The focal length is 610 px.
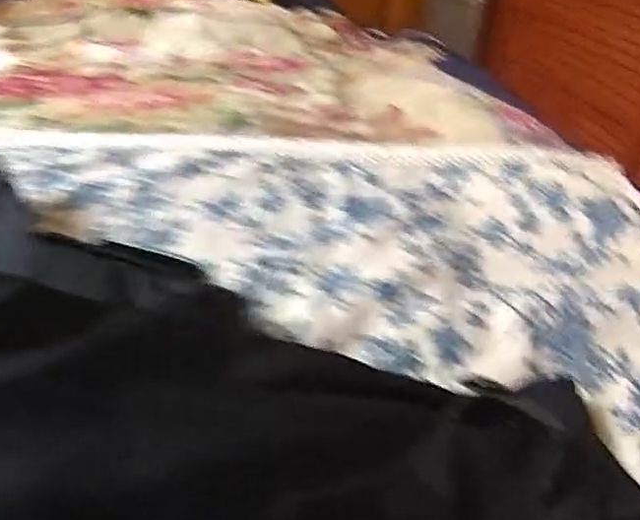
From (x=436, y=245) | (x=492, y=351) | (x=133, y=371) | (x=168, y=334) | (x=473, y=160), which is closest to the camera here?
(x=133, y=371)

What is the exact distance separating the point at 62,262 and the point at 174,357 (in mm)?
132

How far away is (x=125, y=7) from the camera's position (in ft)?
4.308

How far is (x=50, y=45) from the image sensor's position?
1.098m

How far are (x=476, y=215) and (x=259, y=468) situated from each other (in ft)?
1.287

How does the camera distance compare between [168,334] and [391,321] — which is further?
[391,321]

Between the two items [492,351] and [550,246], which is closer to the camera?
[492,351]

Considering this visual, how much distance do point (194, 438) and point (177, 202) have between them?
307mm

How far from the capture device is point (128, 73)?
937 millimetres

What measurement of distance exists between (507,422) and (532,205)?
0.320 metres

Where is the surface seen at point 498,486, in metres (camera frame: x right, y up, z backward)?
(0.082, -0.092, -0.244)

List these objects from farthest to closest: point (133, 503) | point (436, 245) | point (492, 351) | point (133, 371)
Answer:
point (436, 245) > point (492, 351) > point (133, 371) > point (133, 503)

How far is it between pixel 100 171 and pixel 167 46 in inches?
29.80

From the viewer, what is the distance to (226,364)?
25.1 centimetres

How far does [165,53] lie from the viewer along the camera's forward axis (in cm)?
111.4

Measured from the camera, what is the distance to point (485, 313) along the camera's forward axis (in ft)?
1.313

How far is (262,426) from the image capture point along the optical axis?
0.222m

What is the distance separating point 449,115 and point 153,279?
53.1cm

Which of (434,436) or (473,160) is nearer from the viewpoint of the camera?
(434,436)

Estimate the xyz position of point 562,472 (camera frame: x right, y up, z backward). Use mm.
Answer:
(111, -83, -240)

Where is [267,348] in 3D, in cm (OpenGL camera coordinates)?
(-2.4, -3.9, -26.9)

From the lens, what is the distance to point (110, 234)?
16.64 inches

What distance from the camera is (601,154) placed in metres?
0.974
